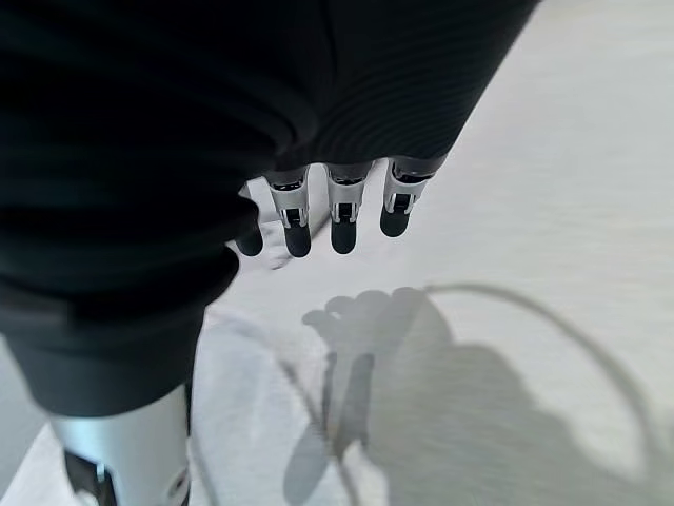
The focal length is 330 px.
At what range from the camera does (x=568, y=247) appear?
18.5 cm

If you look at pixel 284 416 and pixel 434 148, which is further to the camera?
pixel 284 416

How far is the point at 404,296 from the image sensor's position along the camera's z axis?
215mm

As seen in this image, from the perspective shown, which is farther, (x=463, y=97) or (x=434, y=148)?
(x=434, y=148)

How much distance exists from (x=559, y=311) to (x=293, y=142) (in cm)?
16.8

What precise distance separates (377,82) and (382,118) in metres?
0.013

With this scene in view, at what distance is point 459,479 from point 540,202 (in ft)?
0.543

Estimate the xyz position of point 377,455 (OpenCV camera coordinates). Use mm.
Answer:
(28, 91, 163)

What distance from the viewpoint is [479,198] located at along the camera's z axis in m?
0.230

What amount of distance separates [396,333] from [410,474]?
74 mm

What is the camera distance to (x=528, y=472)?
0.453 feet

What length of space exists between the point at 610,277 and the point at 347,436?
15.5 centimetres

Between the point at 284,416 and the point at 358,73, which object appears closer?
the point at 358,73

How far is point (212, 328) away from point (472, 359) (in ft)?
0.612

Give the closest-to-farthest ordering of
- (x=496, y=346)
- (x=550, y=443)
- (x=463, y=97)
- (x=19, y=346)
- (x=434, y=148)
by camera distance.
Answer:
1. (x=19, y=346)
2. (x=463, y=97)
3. (x=434, y=148)
4. (x=550, y=443)
5. (x=496, y=346)

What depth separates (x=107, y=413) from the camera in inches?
2.28

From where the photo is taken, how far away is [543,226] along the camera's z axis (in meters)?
0.198

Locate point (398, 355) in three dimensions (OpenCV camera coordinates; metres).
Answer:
(0.045, 0.050, 0.193)

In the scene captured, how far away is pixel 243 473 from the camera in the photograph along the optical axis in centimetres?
18.3

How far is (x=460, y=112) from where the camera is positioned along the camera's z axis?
8.4 cm

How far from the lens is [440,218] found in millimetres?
237

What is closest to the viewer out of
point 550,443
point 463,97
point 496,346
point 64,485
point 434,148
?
point 463,97

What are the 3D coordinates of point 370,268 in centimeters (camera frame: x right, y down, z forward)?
(3.6, -0.1, 24.2)
